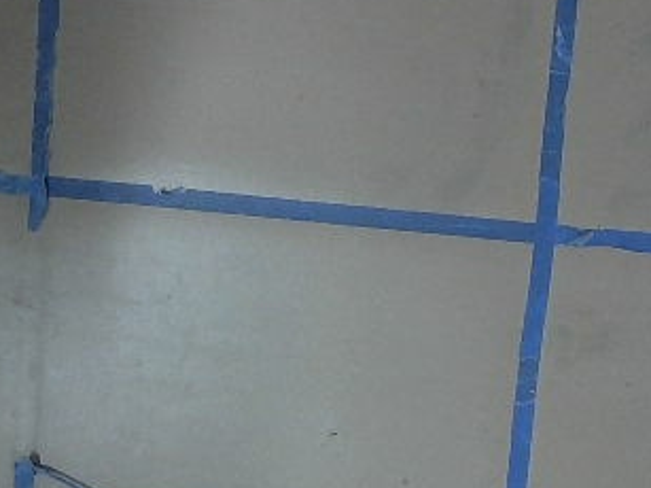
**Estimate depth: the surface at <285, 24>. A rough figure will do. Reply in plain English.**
48 cm or so.

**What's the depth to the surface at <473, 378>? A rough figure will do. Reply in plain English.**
Somewhere near 48 cm.

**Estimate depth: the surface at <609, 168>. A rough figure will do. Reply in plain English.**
Approximately 46 cm.

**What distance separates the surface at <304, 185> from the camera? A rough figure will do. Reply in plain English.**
About 48 cm from the camera.

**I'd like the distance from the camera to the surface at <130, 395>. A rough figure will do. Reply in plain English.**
About 51 cm.

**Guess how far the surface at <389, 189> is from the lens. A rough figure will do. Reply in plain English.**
About 48 cm.

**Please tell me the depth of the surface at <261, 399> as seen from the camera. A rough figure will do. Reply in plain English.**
Around 50 cm.

